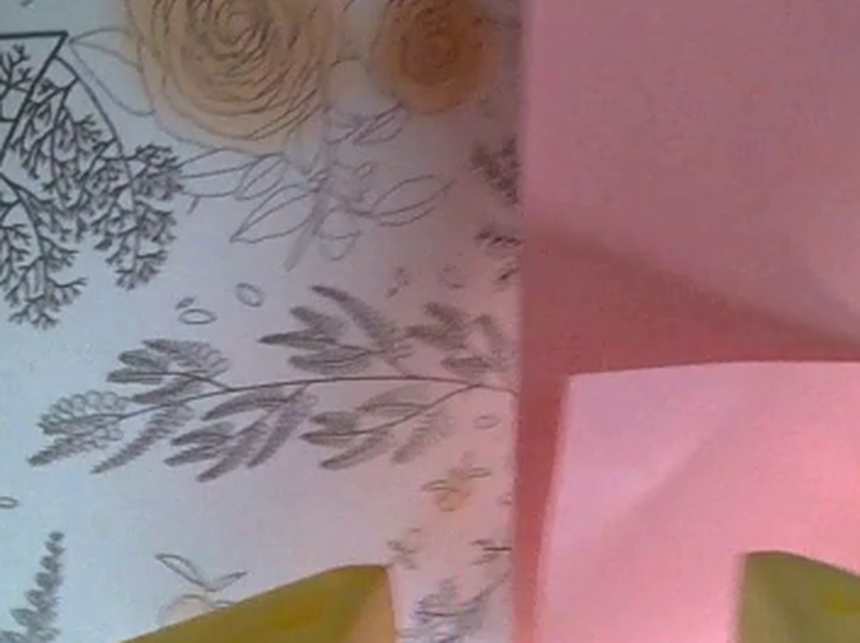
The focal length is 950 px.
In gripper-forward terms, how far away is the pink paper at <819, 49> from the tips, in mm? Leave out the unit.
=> 79
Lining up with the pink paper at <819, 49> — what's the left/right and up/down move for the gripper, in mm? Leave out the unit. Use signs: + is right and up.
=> [+40, +36]
